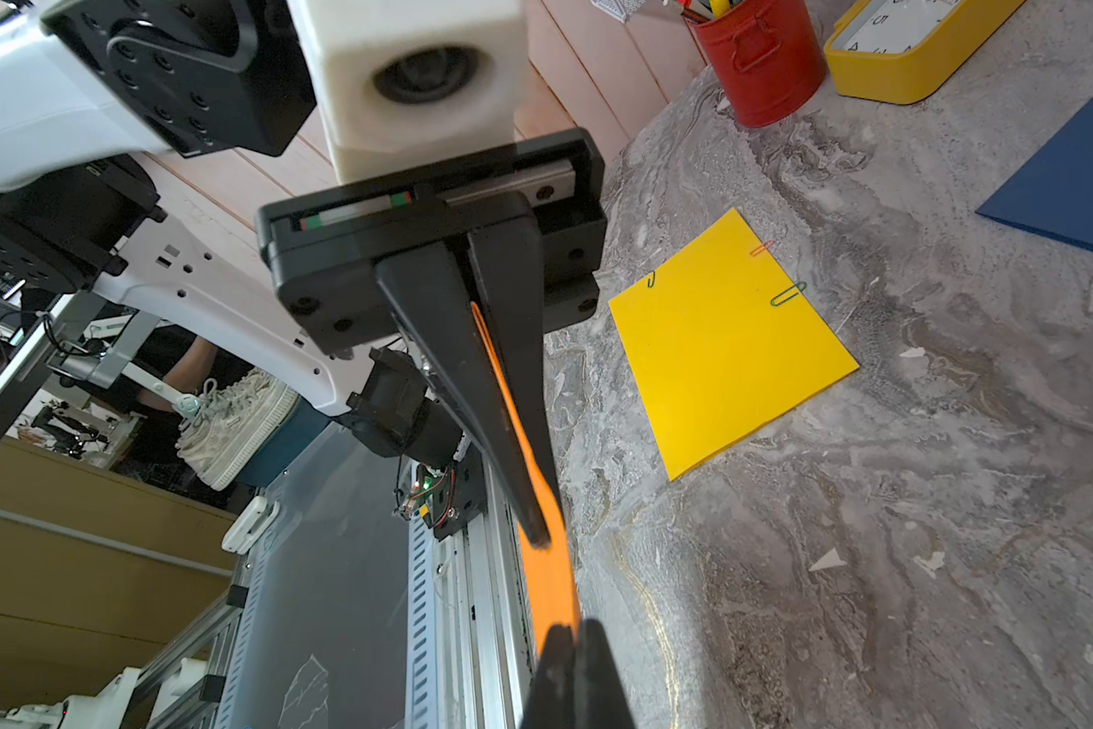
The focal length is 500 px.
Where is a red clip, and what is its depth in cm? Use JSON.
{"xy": [762, 248], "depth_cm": 43.1}
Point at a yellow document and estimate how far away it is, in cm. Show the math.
Location: (731, 348)
Edge pixels: (636, 385), (797, 287)
Apparent size = sqrt((797 - 636)**2 + (385 - 287)**2) = 188 px
Physical size ~ 15.2 cm
Depth = focal length * physical size / apparent size = 500 * 15.2 / 188 = 40.4 cm
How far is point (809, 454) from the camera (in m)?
0.32
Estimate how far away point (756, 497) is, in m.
0.33
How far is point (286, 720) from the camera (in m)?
0.55
